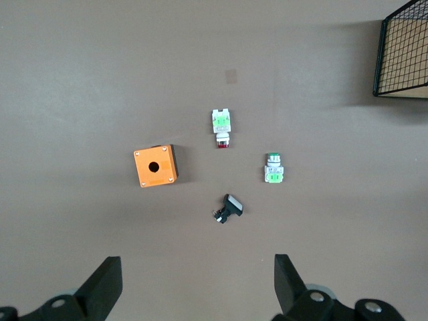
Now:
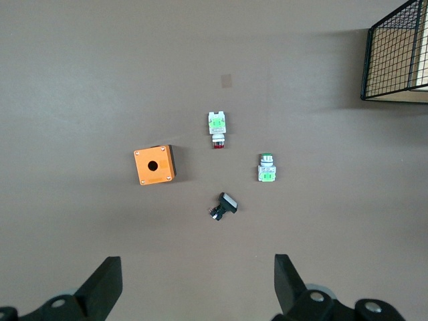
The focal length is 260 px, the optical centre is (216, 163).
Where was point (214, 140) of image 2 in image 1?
[218, 139]
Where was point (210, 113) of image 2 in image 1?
[214, 110]
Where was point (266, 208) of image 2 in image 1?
[273, 211]
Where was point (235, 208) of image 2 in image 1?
[241, 211]
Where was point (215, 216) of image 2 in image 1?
[220, 219]
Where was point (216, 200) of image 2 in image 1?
[220, 202]
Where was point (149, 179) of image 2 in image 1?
[150, 181]
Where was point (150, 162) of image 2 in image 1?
[150, 163]
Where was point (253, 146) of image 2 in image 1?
[259, 146]
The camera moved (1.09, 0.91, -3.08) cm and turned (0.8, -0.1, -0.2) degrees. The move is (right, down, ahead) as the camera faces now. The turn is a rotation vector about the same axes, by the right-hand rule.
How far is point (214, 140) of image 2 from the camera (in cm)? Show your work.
In image 1: (218, 139)
Lens distortion: small
Without the rotation = (218, 139) rotated by (-0.8, 0.1, 0.2) degrees = (219, 143)
Parallax in x = 219 - 214 = 5 px, too small to triangulate
Depth ~ 58.8 cm
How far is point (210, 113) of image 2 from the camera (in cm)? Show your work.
In image 1: (214, 110)
Lens distortion: small
Without the rotation = (214, 110) rotated by (-0.8, 0.1, 0.2) degrees = (215, 114)
Parallax in x = 215 - 210 = 5 px, too small to triangulate
Depth ~ 58.7 cm
